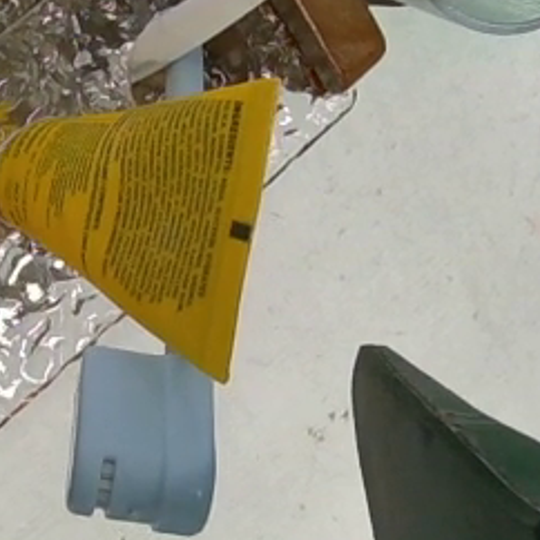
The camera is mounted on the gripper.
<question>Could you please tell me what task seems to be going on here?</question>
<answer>Possibly handling items on a table</answer>
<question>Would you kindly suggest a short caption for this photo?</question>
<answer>Yellow tube among items on a pale surface</answer>
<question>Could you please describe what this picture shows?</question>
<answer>A yellow tube covered in small printed text lies over a pale blue plastic object, with crinkled silvery material, a brown object and a dark green object nearby on a whitish surface.</answer>
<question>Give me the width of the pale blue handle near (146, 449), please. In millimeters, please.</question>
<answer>roughly 21 millimeters</answer>
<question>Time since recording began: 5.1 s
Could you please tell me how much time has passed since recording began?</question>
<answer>5.1 s</answer>
